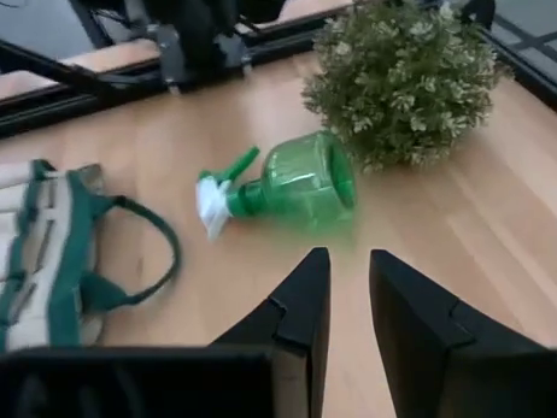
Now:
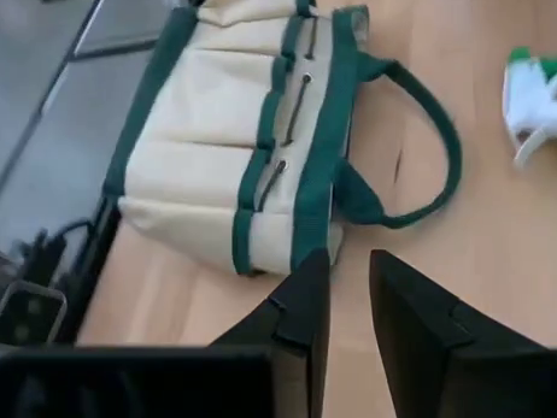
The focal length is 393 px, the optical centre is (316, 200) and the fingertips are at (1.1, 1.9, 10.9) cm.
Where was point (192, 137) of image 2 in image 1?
out of view
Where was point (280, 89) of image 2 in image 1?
[24, 233]
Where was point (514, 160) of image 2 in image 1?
[208, 237]
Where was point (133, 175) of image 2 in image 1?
out of view
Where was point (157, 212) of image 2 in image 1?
out of view
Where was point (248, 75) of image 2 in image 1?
out of view
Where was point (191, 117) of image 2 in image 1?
out of view
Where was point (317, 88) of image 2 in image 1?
[60, 226]
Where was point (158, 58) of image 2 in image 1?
out of view
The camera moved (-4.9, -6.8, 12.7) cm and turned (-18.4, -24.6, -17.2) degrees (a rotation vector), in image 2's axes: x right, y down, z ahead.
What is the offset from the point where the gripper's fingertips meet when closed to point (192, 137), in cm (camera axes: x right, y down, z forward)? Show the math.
Same point in image 1: out of view, so can't triangulate
Depth by eye ≈ 24.7 cm
Right of the camera = (x − centre x) × depth ÷ focal length = (192 − 316) × 24.7 ÷ 393 = -7.8 cm
Down from the camera = (y − centre y) × depth ÷ focal length = (137 − 200) × 24.7 ÷ 393 = -4.0 cm
From the fingertips = (right, down, depth) − fingertips = (-7.8, -4.0, 24.7) − (1.1, 1.9, 10.9) = (-8.9, -5.9, 13.8) cm
Is that point where the fingertips would close? no
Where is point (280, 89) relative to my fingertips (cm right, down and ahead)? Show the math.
Same point in image 1: (24, 233)
Lens distortion: small, but the shift is too small to rely on once the turn is undone
Depth by eye ≈ 25.9 cm
Right of the camera = (x − centre x) × depth ÷ focal length = (280 − 316) × 25.9 ÷ 393 = -2.4 cm
Down from the camera = (y − centre y) × depth ÷ focal length = (89 − 200) × 25.9 ÷ 393 = -7.3 cm
From the fingertips = (right, down, depth) − fingertips = (-2.4, -7.3, 25.9) − (1.1, 1.9, 10.9) = (-3.5, -9.2, 15.0) cm
Is that point where the fingertips would close? no
